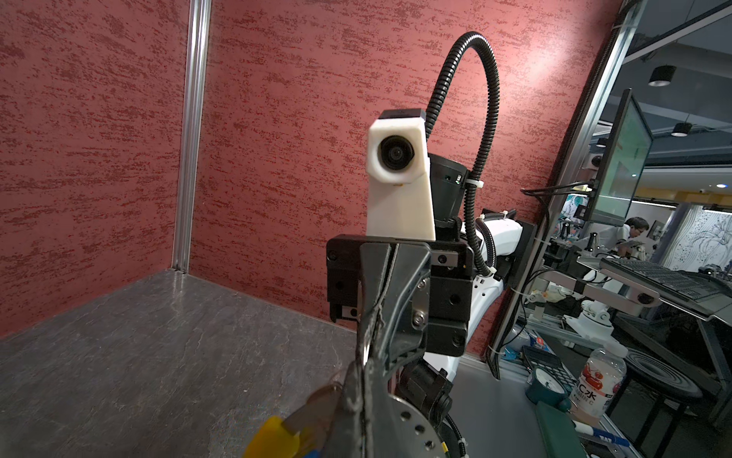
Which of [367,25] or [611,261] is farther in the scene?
[367,25]

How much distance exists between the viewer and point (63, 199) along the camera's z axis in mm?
514

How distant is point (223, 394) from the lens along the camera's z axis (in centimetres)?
47.3

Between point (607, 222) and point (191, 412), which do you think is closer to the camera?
point (191, 412)

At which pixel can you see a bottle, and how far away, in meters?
[602, 381], 0.607 meters

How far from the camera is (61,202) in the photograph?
20.15 inches

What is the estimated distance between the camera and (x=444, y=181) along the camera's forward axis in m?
0.236

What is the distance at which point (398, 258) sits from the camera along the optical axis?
152 mm

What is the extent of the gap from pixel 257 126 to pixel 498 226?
67.6 cm

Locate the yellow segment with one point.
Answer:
(273, 440)

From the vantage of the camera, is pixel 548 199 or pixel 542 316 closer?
pixel 548 199

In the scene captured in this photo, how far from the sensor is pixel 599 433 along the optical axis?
59.8 centimetres

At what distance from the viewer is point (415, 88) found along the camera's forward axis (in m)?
0.669

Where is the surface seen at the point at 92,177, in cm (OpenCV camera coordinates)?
(-58.4, -10.1, 55.3)

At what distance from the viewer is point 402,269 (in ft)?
0.474

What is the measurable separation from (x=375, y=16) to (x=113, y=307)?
0.908 m

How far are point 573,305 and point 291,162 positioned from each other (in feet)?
4.341

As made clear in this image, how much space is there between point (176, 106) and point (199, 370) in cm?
64.3

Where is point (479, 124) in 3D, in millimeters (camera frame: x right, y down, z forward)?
(299, -248, 665)
